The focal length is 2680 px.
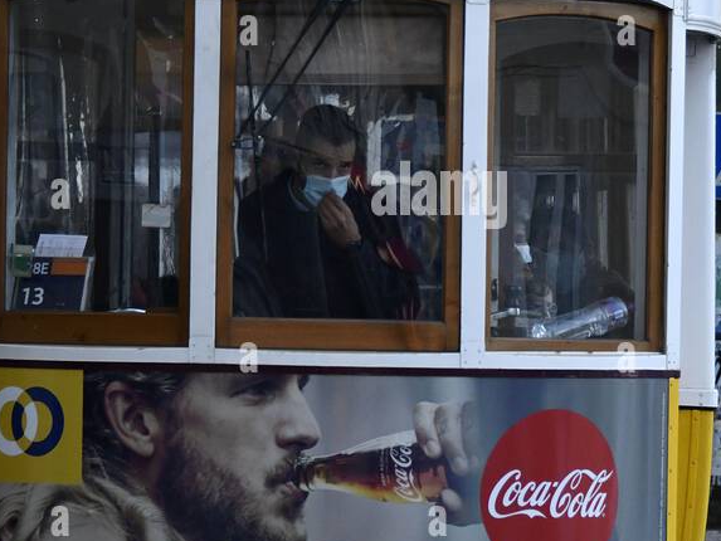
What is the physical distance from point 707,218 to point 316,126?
1340mm

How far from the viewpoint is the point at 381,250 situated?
7083 mm

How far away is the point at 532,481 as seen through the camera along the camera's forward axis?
278 inches

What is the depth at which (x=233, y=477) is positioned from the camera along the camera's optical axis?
6942 mm

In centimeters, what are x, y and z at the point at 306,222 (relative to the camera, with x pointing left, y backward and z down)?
(14, -705, -13)

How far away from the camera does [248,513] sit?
273 inches

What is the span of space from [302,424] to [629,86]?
1.31 meters

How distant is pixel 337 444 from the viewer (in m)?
6.96

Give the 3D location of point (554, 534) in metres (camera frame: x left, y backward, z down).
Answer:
(-0.51, -7.09, 0.70)

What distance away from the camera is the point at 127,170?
711 cm

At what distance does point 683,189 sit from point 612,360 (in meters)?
0.66

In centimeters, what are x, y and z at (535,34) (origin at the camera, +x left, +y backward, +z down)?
(-47, -718, -63)

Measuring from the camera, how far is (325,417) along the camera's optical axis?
6961 millimetres

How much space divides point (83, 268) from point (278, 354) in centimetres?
59

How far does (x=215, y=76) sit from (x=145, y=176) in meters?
0.33

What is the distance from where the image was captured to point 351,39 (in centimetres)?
706

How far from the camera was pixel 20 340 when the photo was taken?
7.18m

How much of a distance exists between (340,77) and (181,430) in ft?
3.31
